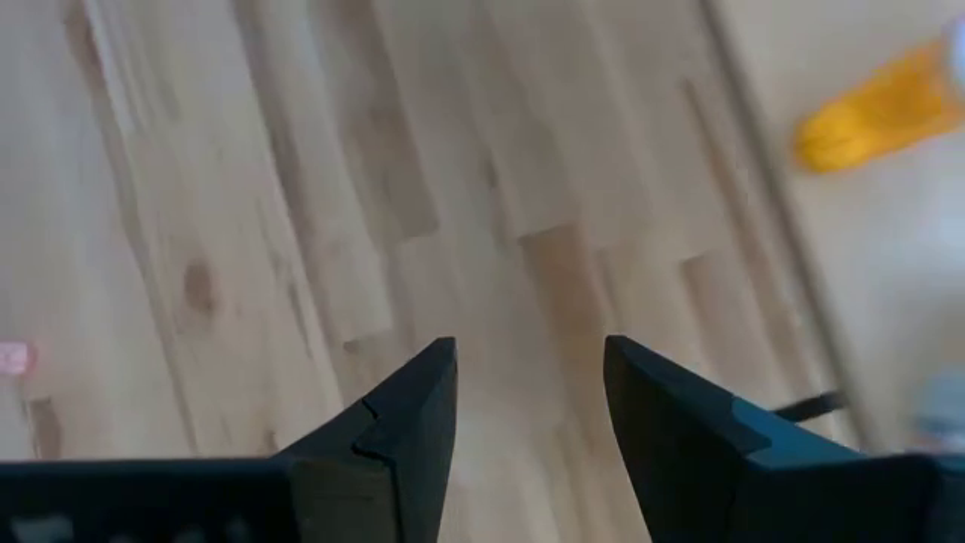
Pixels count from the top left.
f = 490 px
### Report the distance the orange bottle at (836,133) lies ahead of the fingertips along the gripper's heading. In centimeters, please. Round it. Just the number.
22

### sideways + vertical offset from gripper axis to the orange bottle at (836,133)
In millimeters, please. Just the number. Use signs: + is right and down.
207, -30

